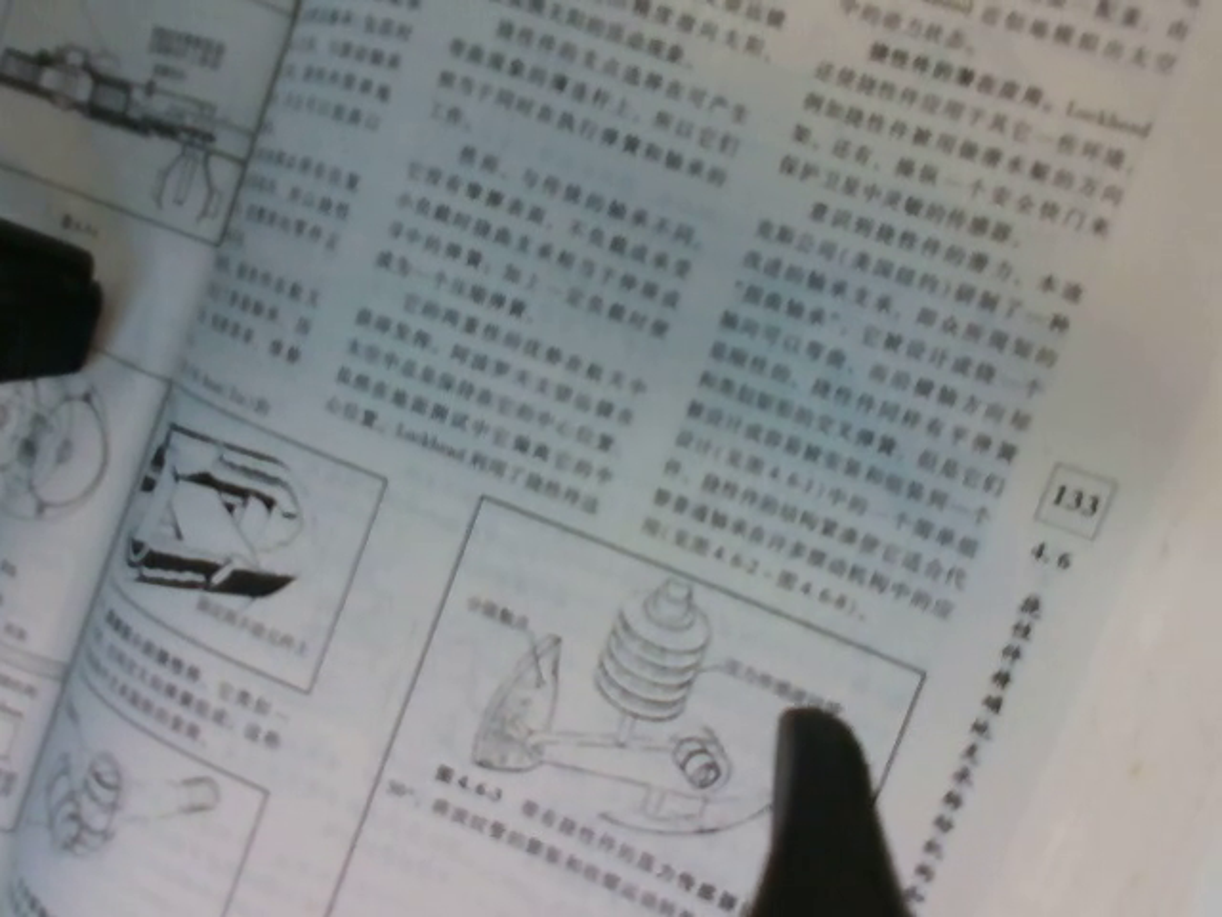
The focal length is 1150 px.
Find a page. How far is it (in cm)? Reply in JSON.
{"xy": [673, 373], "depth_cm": 17.7}
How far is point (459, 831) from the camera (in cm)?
18.7
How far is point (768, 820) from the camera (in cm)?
17.4
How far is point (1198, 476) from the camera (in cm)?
16.0
